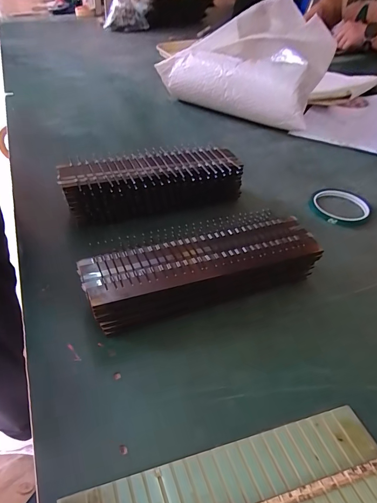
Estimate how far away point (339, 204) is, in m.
0.507
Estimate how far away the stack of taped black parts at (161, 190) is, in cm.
48.9
